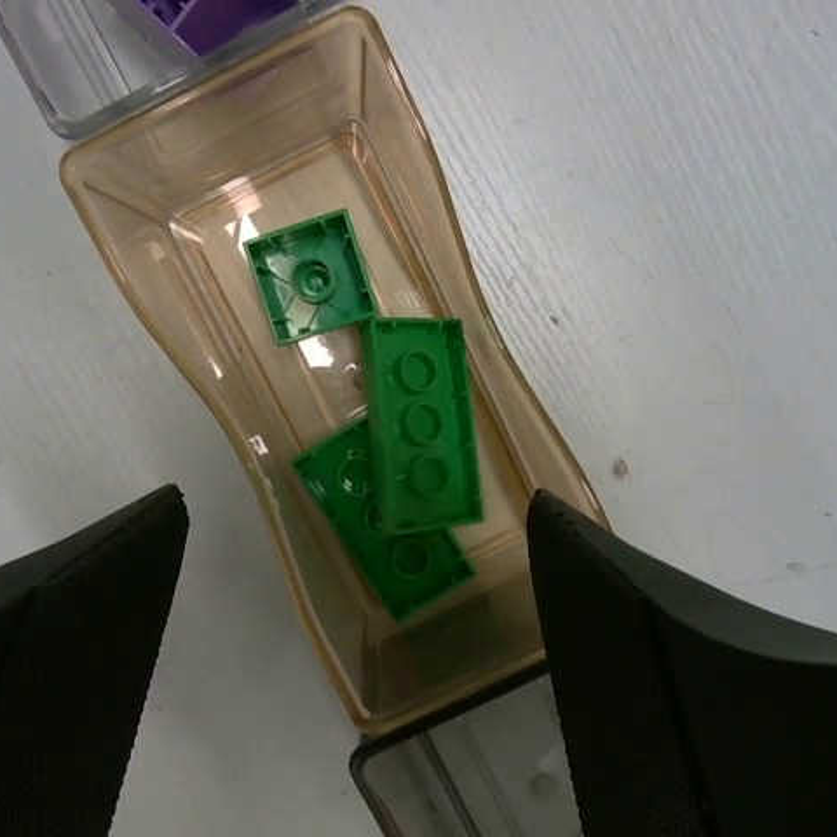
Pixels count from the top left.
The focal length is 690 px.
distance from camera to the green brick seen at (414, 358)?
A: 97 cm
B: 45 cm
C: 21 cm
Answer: C
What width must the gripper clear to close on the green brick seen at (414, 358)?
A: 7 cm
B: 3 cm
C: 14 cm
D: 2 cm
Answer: B
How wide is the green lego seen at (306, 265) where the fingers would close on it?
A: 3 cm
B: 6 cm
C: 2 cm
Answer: A
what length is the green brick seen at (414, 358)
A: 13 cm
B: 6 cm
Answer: B
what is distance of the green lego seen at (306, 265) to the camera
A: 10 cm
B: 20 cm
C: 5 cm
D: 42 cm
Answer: B
